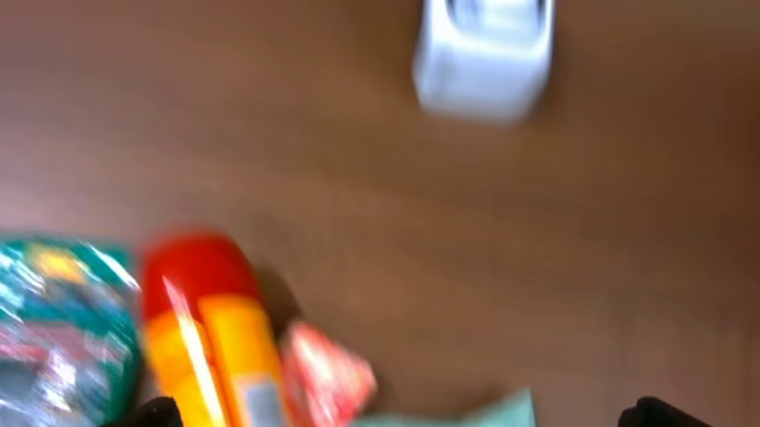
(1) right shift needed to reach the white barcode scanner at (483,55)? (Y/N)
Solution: Y
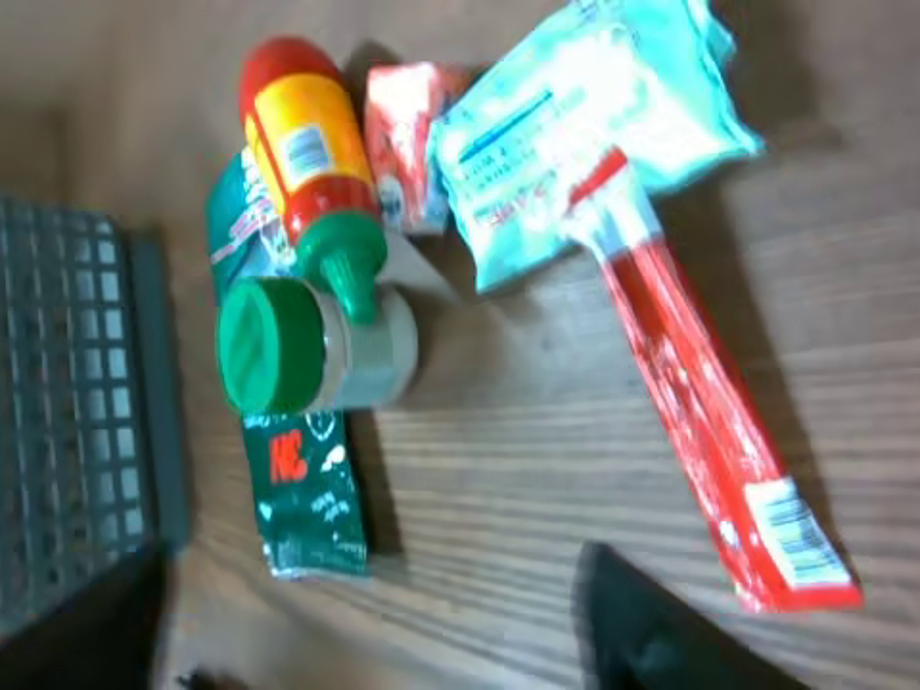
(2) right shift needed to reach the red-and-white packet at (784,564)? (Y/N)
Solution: Y
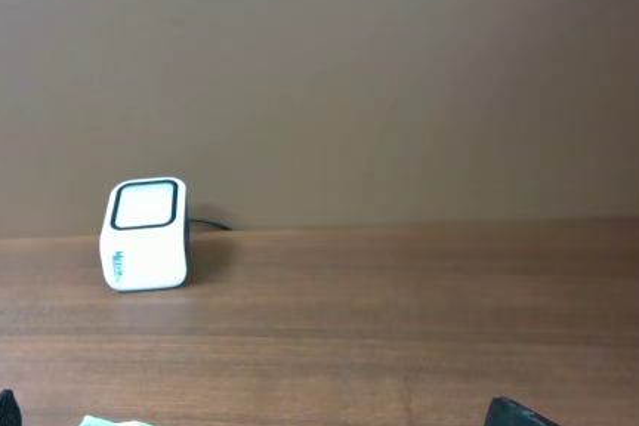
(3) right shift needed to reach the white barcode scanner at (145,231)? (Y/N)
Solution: N
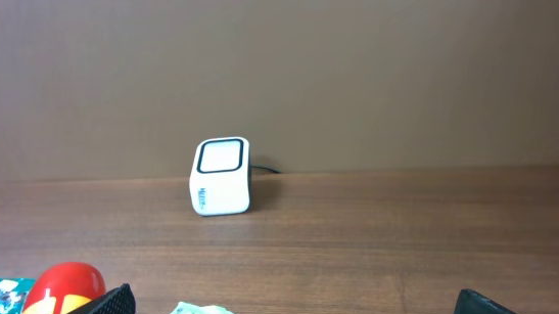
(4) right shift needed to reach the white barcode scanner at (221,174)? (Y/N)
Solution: N
